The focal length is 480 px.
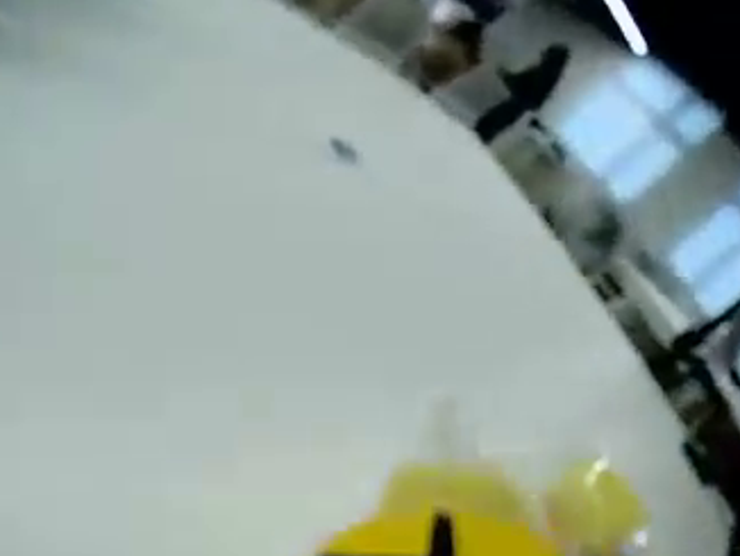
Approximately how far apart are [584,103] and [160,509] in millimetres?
5488

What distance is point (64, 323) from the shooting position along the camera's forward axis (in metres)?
0.17

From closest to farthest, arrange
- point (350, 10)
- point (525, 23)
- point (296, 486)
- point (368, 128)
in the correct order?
1. point (296, 486)
2. point (368, 128)
3. point (350, 10)
4. point (525, 23)

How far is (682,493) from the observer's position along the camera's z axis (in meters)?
0.50

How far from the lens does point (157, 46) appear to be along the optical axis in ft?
1.22

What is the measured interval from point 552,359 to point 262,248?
1.165ft

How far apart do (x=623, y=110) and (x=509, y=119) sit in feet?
6.67

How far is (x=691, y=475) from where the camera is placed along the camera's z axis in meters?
0.58

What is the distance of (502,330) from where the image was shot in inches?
17.94

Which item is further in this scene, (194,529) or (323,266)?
(323,266)

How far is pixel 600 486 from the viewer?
0.28m

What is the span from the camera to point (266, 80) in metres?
0.49

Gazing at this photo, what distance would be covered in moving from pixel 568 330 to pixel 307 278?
447 mm

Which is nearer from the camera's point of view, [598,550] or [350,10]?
[598,550]

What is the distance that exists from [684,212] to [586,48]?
2.33 metres

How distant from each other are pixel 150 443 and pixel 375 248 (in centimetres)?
26.5

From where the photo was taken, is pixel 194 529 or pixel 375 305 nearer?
pixel 194 529

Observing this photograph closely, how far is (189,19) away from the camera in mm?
461

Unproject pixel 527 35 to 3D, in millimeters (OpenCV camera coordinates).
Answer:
(1882, -3088, 5203)

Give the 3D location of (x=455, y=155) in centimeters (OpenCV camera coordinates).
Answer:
(15.8, -23.3, 87.5)

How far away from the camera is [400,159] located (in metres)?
0.61

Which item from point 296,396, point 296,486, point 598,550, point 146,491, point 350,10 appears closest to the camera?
point 146,491

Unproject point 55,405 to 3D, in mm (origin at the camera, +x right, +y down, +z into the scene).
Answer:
(-118, 45, 143)
